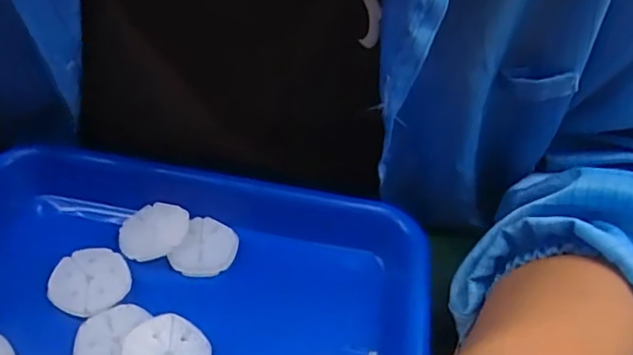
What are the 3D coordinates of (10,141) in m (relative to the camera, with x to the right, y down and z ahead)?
(-0.206, -0.024, 0.397)

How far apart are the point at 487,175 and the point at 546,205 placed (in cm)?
6.6

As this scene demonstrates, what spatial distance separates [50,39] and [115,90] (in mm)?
48

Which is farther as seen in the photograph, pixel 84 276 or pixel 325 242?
pixel 325 242

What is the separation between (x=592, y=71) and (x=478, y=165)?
77mm

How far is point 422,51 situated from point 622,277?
0.121 meters

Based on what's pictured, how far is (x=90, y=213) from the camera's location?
356 millimetres

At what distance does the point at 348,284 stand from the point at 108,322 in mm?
124

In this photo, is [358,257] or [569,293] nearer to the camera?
[569,293]

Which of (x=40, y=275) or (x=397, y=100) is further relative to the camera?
(x=40, y=275)

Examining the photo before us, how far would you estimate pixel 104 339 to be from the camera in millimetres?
274

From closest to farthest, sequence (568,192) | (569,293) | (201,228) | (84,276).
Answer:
(569,293) < (568,192) < (84,276) < (201,228)

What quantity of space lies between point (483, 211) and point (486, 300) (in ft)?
0.291

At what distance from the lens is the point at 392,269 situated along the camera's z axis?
0.319m

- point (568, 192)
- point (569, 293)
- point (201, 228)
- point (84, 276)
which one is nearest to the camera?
point (569, 293)

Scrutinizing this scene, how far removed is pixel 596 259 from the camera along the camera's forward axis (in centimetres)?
24.1

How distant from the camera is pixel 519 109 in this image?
11.30 inches

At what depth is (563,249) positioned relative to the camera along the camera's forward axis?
10.02 inches

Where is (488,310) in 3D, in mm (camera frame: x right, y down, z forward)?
(76, 59, 260)

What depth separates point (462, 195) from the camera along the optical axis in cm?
33.4

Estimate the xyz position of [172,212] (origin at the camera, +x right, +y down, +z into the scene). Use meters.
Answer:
(-0.080, 0.019, 0.328)

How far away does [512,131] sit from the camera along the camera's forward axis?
0.983 feet

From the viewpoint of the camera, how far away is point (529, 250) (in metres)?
0.264
